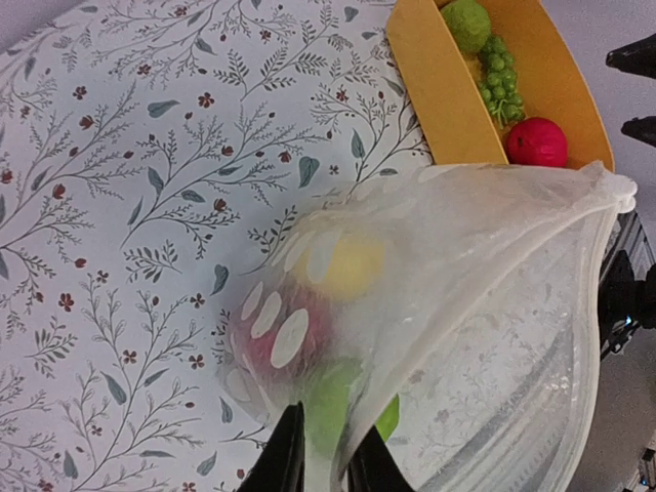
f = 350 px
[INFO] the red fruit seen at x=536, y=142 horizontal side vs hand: Right.
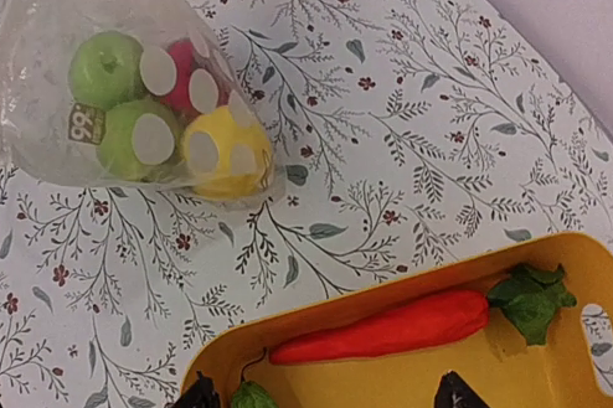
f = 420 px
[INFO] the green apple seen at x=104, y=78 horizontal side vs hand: Left.
